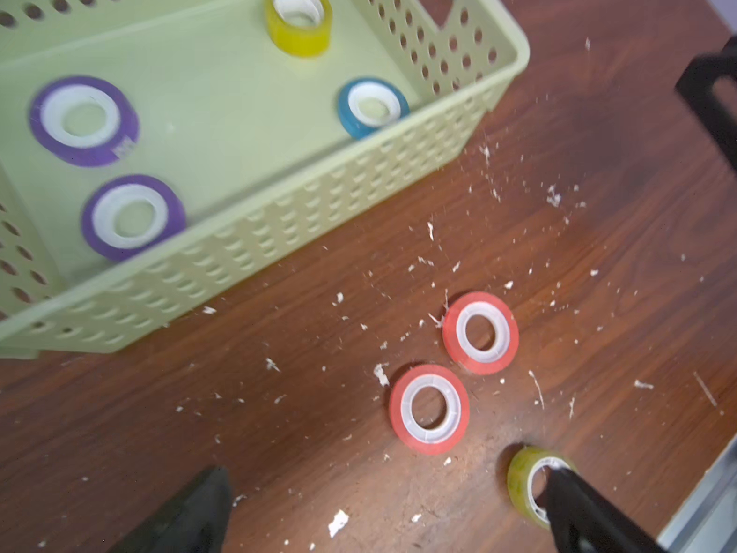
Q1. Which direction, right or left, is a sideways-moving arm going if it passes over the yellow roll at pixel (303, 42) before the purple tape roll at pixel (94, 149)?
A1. Left

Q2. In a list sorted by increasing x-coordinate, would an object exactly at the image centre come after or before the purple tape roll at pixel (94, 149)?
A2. After

